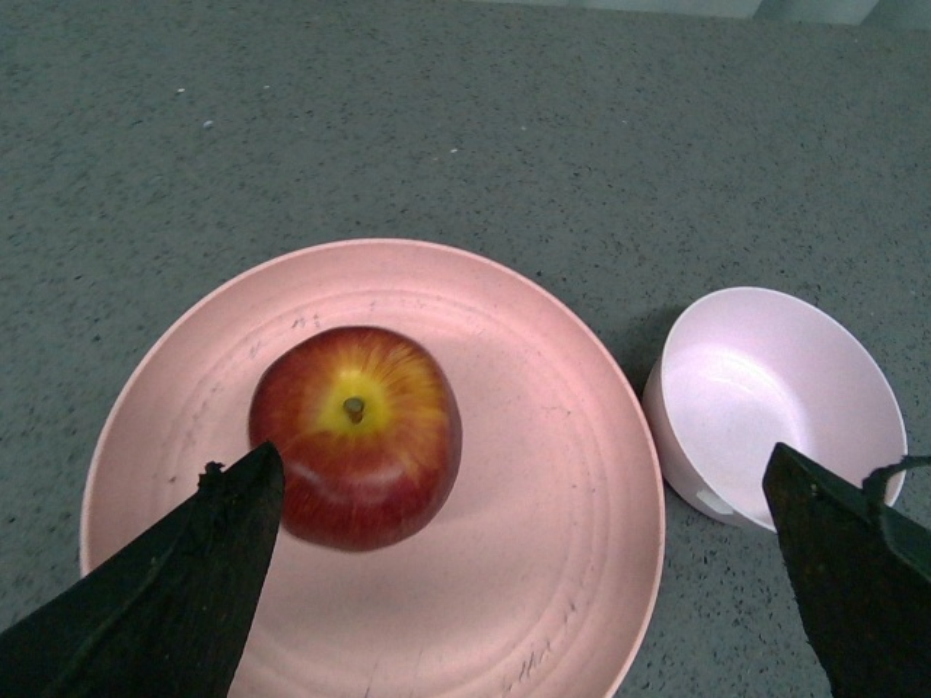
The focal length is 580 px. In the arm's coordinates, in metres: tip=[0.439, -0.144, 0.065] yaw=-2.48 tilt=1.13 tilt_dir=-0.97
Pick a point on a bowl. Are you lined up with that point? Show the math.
Bowl: at (758, 370)
Spot straight below the gripper: (429, 624)
Offset right in the picture ≈ 0.171 m
Offset up in the picture ≈ 0.129 m
Picture right, in the arm's axes = (cos(yaw), sin(yaw)) = (cos(-2.48), sin(-2.48)) = (-0.789, -0.614)
Picture up, in the arm's axes = (-sin(yaw), cos(yaw)) = (0.614, -0.789)
Move = offset right · picture right + offset up · picture up = 0.171 · (-0.789, -0.614) + 0.129 · (0.614, -0.789) = (-0.056, -0.207) m
New position = tip + move = (0.439, -0.144) + (-0.056, -0.207) = (0.383, -0.351) m
Distance to move = √((-0.056)² + (-0.207)²) = 0.214 m
Lined up (within 0.02 m)? 0.214 ≥ 0.02, so no
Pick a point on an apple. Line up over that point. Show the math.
Apple: at (357, 410)
Spot straight below the gripper: (429, 624)
Offset right in the picture ≈ -0.034 m
Offset up in the picture ≈ 0.049 m
Picture right, in the arm's axes = (cos(yaw), sin(yaw)) = (cos(-2.48), sin(-2.48)) = (-0.789, -0.614)
Picture up, in the arm's axes = (-sin(yaw), cos(yaw)) = (0.614, -0.789)
Move = offset right · picture right + offset up · picture up = -0.034 · (-0.789, -0.614) + 0.049 · (0.614, -0.789) = (0.057, -0.018) m
New position = tip + move = (0.439, -0.144) + (0.057, -0.018) = (0.496, -0.162) m
Distance to move = √(0.057² + (-0.018)²) = 0.060 m
Already lined up (within 0.02 m)? 0.060 ≥ 0.02, so no
